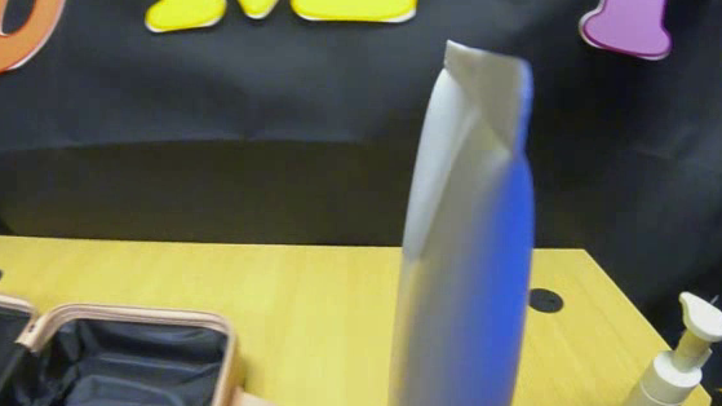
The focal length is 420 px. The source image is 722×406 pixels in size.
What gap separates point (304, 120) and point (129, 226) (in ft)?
1.09

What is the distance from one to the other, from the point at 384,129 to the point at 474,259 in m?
0.44

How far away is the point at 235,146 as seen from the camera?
50.9 centimetres

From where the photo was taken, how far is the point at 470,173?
3.03 inches

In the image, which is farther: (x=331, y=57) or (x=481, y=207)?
(x=331, y=57)

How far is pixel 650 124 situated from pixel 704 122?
0.11m

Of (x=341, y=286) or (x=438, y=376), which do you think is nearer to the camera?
(x=438, y=376)

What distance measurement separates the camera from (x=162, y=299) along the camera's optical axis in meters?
0.46

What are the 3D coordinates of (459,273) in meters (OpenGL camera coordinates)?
(0.019, -0.016, -0.079)

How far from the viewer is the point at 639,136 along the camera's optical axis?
48.3 cm

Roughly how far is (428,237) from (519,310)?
0.089 feet

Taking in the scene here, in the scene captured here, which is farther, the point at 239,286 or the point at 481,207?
the point at 239,286

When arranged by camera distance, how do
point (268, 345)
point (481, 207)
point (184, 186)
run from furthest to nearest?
point (184, 186)
point (268, 345)
point (481, 207)

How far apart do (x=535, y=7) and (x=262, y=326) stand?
1.755ft

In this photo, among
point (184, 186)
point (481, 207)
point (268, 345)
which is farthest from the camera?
point (184, 186)

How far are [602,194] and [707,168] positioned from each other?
213 mm

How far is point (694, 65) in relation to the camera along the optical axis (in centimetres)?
42.9

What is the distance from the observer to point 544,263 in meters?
0.56

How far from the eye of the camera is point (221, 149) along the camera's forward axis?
0.51 metres

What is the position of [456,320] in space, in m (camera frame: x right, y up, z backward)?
(0.019, -0.028, -0.080)

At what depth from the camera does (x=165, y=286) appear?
19.10 inches

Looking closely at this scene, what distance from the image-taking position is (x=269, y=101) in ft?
1.59

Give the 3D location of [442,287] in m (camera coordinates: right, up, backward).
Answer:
(0.016, -0.020, -0.081)
